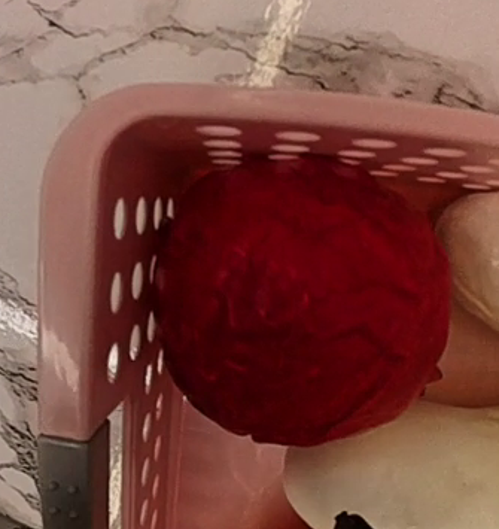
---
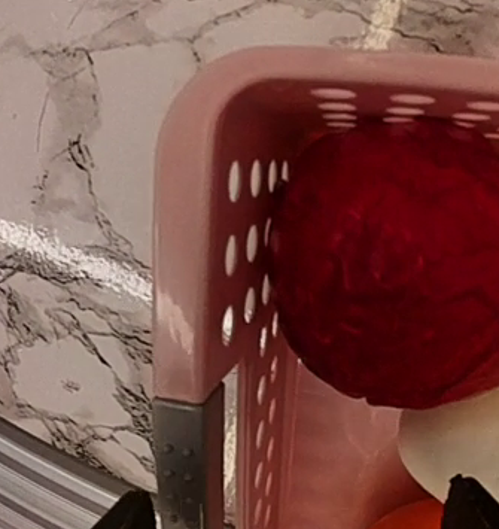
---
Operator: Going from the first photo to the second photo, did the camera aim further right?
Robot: no
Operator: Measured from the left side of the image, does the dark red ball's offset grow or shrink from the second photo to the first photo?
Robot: shrink
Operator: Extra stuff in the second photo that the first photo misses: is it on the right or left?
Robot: left
